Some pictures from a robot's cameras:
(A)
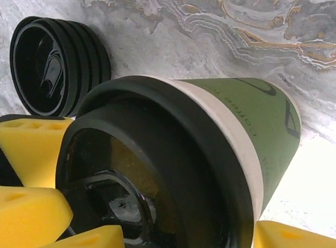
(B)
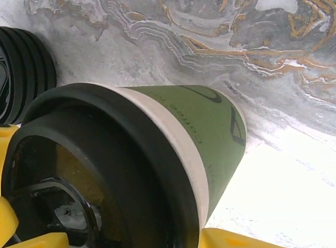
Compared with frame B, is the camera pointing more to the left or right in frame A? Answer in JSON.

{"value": "left"}

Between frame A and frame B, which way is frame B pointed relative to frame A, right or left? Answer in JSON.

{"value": "right"}

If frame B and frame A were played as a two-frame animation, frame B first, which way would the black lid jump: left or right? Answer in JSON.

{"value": "right"}

